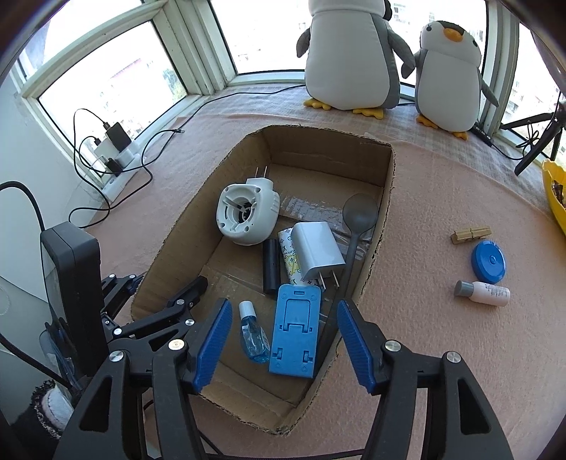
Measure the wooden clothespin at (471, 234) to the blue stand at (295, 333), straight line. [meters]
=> around 0.211m
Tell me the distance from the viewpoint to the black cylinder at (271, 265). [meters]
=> around 0.198m
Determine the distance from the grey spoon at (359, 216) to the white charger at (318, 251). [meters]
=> around 0.061m
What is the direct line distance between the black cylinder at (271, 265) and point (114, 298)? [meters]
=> around 0.156m
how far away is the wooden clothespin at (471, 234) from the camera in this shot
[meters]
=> around 0.173m
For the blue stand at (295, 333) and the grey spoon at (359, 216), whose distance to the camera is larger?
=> the grey spoon
